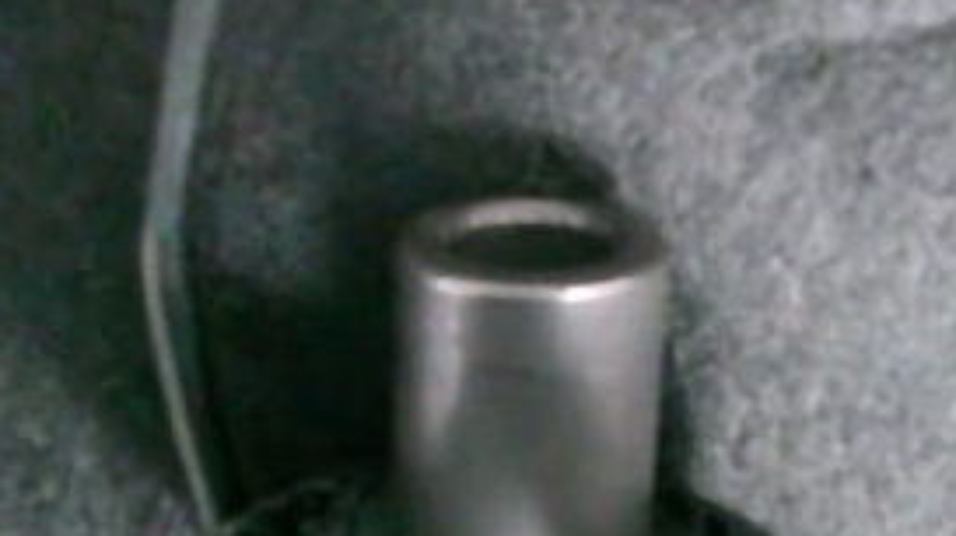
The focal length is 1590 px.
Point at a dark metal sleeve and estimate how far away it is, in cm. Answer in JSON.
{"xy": [523, 446], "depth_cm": 11.9}
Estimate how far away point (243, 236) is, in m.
0.15
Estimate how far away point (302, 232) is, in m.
0.15
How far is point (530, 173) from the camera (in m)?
0.14
